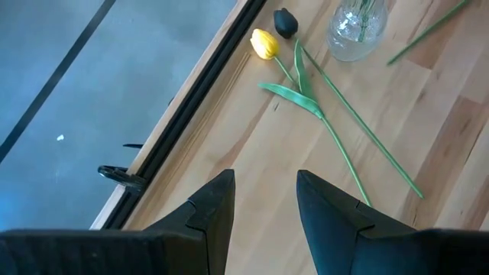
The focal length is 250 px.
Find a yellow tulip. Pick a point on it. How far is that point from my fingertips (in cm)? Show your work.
Where the fingertips would meet: pixel (269, 183), depth ≈ 11.0 cm
Yellow tulip: pixel (265, 44), depth ≈ 36.7 cm
Ahead = object depth - fingertip depth = 36.7 - 11.0 = 25.7 cm
Right of the fingertips ≈ 1.9 cm
Down from the fingertips ≈ -16.0 cm
Distance = sqrt(ahead^2 + right^2 + down^2) = sqrt(25.7^2 + 1.9^2 + (-16.0)^2) = 30.3 cm
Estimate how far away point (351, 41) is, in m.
0.319
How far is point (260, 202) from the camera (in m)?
0.351
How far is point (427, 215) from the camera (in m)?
0.316
